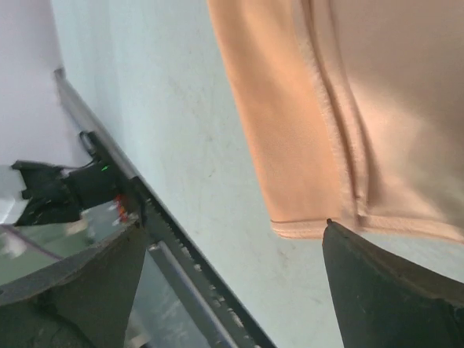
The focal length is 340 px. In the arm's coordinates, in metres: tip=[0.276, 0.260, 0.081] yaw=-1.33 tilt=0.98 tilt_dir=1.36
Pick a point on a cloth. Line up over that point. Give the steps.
Cloth: pixel (401, 94)
Going straight down, the gripper lands at: (335, 181)
Gap right in the picture ≈ 0.024 m
Gap up in the picture ≈ 0.053 m
Picture right, in the arm's axes = (cos(yaw), sin(yaw)) = (cos(-1.33), sin(-1.33)) = (0.238, -0.971)
Picture up, in the arm's axes = (-sin(yaw), cos(yaw)) = (0.971, 0.238)
Move = gap right * picture right + gap up * picture up = 0.024 * (0.238, -0.971) + 0.053 * (0.971, 0.238) = (0.057, -0.011) m
Goal = tip + move = (0.276, 0.260) + (0.057, -0.011) = (0.333, 0.249) m
Distance to move = sqrt(0.057^2 + (-0.011)^2) = 0.058 m
Lined up before the move (within 0.02 m)? 0.058 >= 0.02, so no
